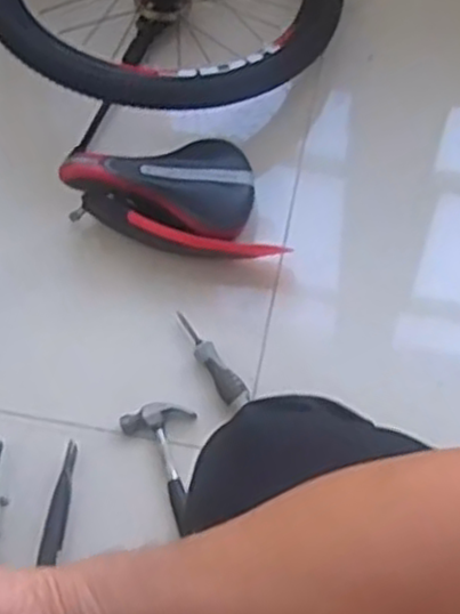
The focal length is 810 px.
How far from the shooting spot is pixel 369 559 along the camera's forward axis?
327 millimetres

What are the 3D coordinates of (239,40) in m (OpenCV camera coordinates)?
(0.013, -0.370, 1.130)

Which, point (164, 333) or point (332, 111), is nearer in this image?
point (164, 333)

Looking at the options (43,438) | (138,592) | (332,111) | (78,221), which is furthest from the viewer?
(332,111)

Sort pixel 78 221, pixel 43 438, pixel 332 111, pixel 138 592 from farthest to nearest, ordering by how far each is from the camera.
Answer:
1. pixel 332 111
2. pixel 78 221
3. pixel 43 438
4. pixel 138 592

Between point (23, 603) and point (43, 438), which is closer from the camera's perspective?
point (23, 603)

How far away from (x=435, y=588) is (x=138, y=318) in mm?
818

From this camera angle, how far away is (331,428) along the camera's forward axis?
0.573m

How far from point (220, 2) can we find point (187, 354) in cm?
50.5

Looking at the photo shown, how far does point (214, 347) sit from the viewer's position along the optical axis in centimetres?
105.9

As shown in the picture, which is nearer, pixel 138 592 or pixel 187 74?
pixel 138 592

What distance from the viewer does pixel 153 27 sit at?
1217 mm

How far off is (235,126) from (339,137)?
1617mm

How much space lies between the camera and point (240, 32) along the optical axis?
113.5cm

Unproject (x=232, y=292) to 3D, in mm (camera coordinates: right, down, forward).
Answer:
(4, -19, 1096)

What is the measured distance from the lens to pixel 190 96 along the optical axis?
42.92 inches

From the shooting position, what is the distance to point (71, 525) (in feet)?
3.210

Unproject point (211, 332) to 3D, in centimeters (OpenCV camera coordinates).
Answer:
(-2.4, 3.4, 108.1)

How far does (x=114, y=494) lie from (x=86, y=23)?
645 mm

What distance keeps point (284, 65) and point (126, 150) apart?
0.267 meters

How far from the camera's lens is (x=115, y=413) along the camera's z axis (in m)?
1.040

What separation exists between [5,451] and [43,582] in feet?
2.190

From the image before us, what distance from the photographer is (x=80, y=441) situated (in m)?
1.032
